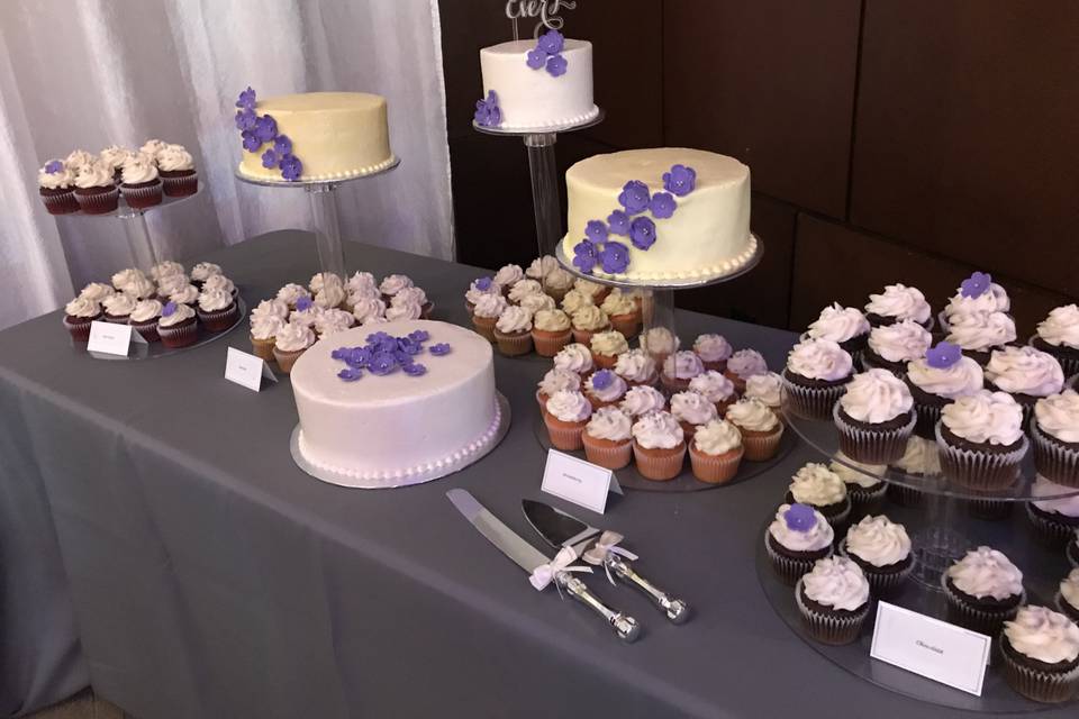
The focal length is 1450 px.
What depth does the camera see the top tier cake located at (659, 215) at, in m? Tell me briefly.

About 1.47 meters from the camera.

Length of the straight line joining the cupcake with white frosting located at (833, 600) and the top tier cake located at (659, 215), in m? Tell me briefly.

It's about 0.43 meters.

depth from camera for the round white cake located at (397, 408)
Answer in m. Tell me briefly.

About 1.58 meters from the camera.

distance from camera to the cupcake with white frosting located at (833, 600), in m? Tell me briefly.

Depth: 1.30 meters.

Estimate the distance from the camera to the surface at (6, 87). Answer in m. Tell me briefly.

I'd estimate 2.18 meters.

